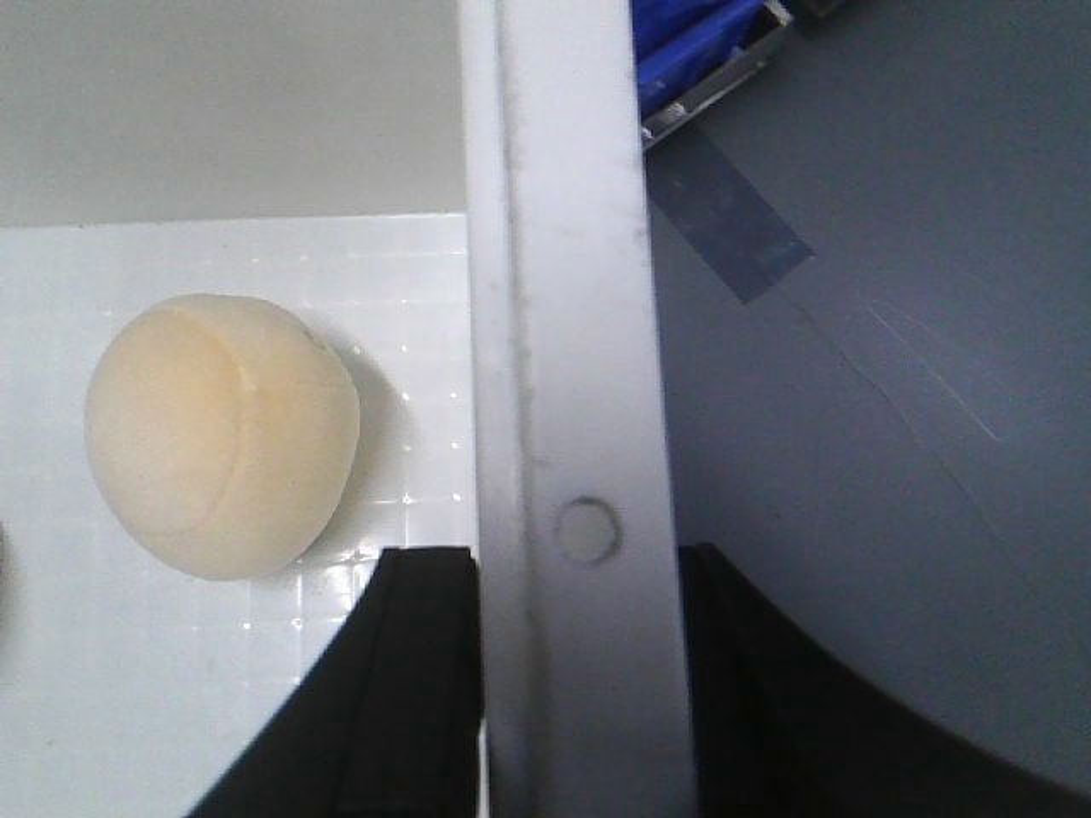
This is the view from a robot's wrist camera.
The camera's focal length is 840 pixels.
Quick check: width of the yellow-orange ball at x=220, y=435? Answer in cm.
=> 8.4
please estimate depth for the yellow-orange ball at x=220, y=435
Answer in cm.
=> 23.5
